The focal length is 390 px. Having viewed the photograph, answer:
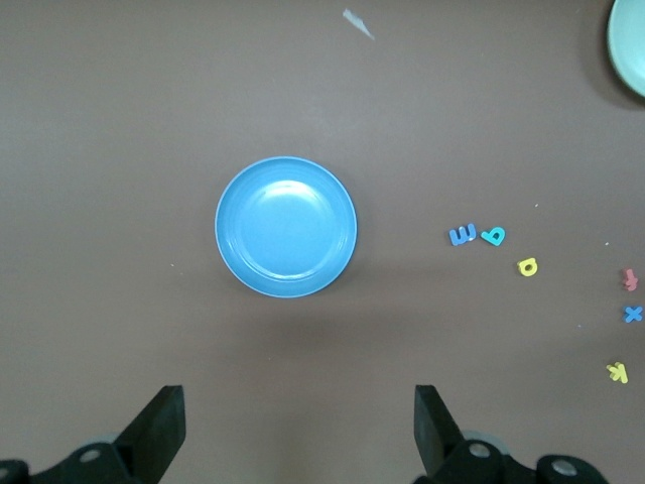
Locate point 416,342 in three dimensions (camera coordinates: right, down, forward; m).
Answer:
(0.138, 0.145, 0.591)

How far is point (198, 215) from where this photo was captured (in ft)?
1.858

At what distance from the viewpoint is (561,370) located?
596 mm

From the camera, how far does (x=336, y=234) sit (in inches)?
21.90

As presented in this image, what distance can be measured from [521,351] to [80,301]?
2.215 ft

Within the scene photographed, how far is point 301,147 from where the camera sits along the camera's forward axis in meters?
0.551

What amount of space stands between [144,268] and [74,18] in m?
0.355

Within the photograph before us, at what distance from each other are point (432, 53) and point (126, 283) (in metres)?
0.551

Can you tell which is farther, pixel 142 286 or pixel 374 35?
pixel 142 286

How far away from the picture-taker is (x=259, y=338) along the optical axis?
1.943 feet

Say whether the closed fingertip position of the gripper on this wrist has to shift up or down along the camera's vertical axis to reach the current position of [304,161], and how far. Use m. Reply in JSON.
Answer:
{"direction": "up", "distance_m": 0.177}

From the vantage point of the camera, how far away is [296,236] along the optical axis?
1.836 feet

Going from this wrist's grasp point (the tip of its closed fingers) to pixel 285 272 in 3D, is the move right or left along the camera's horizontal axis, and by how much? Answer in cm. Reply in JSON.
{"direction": "left", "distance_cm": 4.8}

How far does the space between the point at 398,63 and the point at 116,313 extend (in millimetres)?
550

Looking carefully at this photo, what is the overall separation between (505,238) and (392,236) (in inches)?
6.50

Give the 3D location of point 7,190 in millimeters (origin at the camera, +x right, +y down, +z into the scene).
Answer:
(-463, -82, 563)

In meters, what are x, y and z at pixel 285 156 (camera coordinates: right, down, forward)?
(-0.054, -0.121, 0.529)

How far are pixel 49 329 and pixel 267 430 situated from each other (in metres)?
0.370

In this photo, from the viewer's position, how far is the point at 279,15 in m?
0.526

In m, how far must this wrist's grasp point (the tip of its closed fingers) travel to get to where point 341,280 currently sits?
0.416

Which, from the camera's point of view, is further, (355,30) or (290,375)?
(290,375)

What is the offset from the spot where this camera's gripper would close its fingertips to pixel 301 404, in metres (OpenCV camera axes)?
(-0.027, 0.184, 0.442)

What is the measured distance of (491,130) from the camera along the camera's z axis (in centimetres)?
54.6

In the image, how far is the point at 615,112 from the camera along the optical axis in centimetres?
54.0
